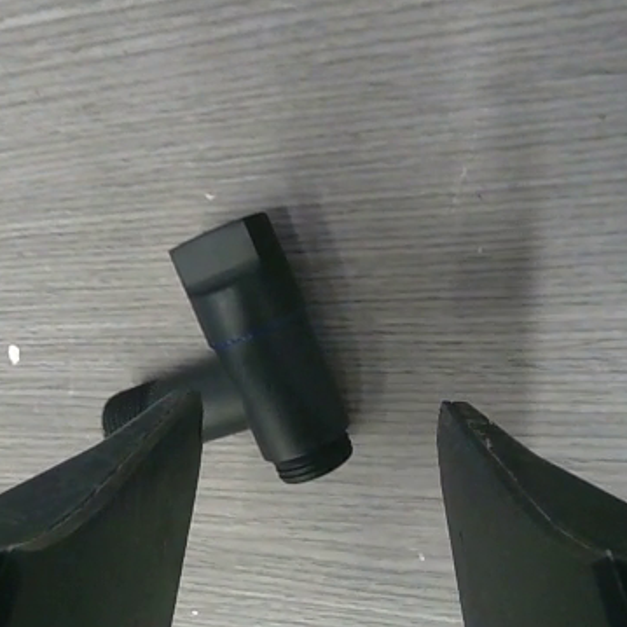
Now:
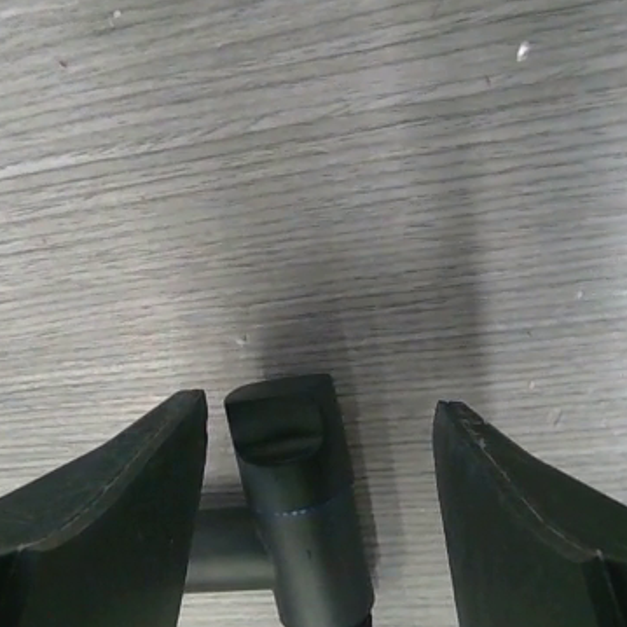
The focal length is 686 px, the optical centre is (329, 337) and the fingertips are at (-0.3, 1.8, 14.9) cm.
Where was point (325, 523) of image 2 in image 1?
[274, 346]
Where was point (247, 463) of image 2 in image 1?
[198, 301]
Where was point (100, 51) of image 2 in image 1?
out of view
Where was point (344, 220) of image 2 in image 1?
[310, 78]
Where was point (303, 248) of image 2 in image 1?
[271, 105]
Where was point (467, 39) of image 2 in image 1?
out of view
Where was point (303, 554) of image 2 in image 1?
[262, 384]
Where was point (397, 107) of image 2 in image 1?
out of view
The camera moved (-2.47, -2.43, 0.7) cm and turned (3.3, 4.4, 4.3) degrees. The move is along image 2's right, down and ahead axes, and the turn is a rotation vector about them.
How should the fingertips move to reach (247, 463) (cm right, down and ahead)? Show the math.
In image 1: (198, 301)
Lens distortion: small
Without the rotation = (198, 301) rotated by (-3.3, -4.4, -4.3) degrees = (142, 352)
Shift in y = 352 − 463 = -111 px
Pixels from centre = 352 − 337 = 15 px
Depth = (focal length × move down − pixels from centre × move ahead) ÷ shift = (686 × (-2.43) − 15 × 0.7) ÷ (-111) = (-1666.98 − 10.5) ÷ (-111) = -1677.48 ÷ (-111) = 15.1 cm
Right of the camera = (x − centre x) × depth ÷ focal length = (247 − 329) × 15.1 ÷ 686 = -1.8 cm
Down from the camera = (y − centre y) × depth ÷ focal length = (463 − 337) × 15.1 ÷ 686 = 2.8 cm
Offset = (right, down, depth) − fingertips = (-1.8, 2.8, 15.1) − (-0.3, 1.8, 14.9) = (-1.5, 1.0, 0.2) cm
Between the fingers? yes
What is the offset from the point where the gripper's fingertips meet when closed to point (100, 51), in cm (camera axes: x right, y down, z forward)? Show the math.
In image 1: out of view, so can't triangulate
Depth ≈ 16.0 cm
Right of the camera = (x − centre x) × depth ÷ focal length = (100 − 329) × 16.0 ÷ 686 = -5.3 cm
Down from the camera = (y − centre y) × depth ÷ focal length = (51 − 337) × 16.0 ÷ 686 = -6.7 cm
Offset = (right, down, depth) − fingertips = (-5.3, -6.7, 16.0) − (-0.3, 1.8, 14.9) = (-5.0, -8.5, 1.1) cm
Between the fingers? no
